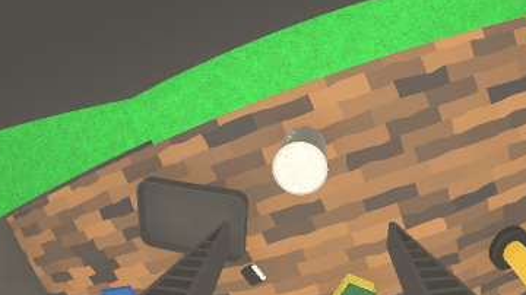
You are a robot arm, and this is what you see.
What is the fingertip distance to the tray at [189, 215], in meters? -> about 0.422 m
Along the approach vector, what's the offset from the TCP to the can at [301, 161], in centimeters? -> about 21.0 cm
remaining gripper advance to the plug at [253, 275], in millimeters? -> about 320 mm
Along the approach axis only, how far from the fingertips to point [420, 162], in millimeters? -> about 326 mm
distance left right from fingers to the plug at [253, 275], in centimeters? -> 9.8 cm left
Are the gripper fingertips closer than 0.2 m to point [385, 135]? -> no
